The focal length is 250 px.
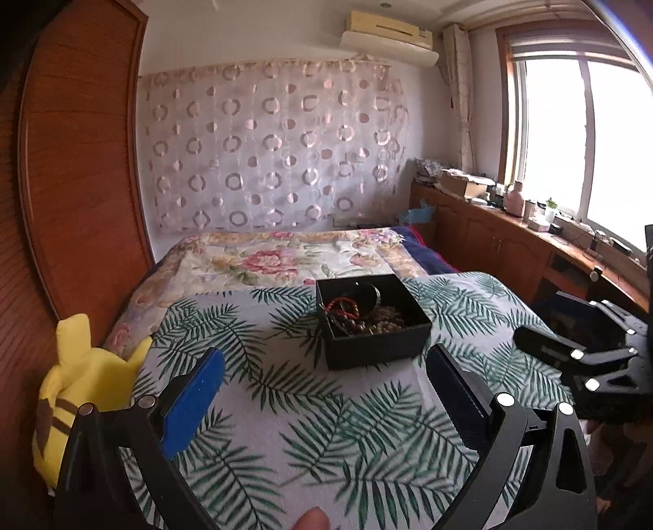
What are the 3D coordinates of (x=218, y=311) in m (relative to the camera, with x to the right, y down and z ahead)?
(-0.179, 0.057, 0.387)

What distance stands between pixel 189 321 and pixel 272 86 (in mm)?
1988

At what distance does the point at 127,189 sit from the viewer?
0.85m

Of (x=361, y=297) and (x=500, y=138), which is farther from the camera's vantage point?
(x=500, y=138)

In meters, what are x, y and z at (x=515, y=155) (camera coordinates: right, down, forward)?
(1.524, -0.988, 1.414)

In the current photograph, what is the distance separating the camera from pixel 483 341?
32.4 cm

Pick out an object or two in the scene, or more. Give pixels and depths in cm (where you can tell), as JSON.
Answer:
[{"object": "floral bedspread", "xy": [277, 257], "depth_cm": 122.2}, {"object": "wooden wardrobe", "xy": [73, 182]}, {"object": "yellow plush toy", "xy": [82, 387]}, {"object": "wooden cabinet", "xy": [510, 241], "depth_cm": 119.1}, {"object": "leaf-print cloth", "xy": [286, 407], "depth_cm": 24.6}, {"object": "red cord bracelet", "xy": [344, 303]}]

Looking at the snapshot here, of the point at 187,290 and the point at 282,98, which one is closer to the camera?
the point at 187,290

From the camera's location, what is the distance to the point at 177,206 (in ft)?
5.97

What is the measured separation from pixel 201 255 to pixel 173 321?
89.7 cm

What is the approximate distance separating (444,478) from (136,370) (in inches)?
25.11

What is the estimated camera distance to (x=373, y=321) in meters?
0.35

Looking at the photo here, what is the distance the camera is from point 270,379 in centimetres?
27.8

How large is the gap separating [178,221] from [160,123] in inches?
35.63

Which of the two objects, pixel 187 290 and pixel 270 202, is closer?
pixel 187 290

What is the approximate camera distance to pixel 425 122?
1897 mm

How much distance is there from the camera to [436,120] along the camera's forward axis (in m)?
1.89

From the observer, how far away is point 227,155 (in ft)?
5.70
